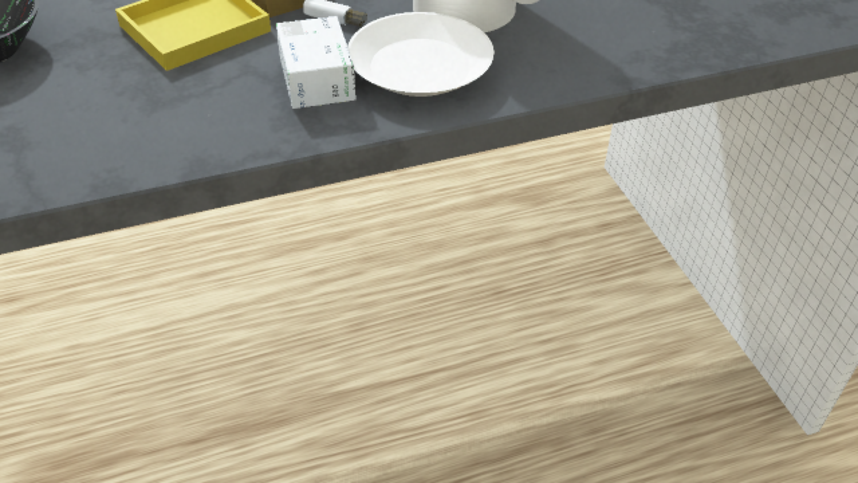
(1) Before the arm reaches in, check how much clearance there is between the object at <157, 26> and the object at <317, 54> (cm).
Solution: 4.0cm
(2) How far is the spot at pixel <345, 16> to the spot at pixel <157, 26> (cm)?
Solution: 15.8cm
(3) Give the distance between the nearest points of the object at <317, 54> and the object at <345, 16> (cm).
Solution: 3.5cm
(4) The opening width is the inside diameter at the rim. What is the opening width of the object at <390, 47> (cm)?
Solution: 11.0cm
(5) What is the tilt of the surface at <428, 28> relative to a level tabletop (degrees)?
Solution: 40 deg
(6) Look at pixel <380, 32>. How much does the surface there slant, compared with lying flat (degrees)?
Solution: 42 deg
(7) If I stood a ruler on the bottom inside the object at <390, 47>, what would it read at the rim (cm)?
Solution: 1.4cm
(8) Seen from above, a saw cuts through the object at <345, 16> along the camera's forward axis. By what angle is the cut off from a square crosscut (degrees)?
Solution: 25 deg
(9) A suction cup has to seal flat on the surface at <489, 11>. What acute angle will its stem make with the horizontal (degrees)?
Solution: 0 deg
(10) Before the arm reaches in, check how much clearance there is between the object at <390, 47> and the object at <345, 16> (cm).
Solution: 2.2cm
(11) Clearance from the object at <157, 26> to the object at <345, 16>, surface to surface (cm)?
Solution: 3.5cm
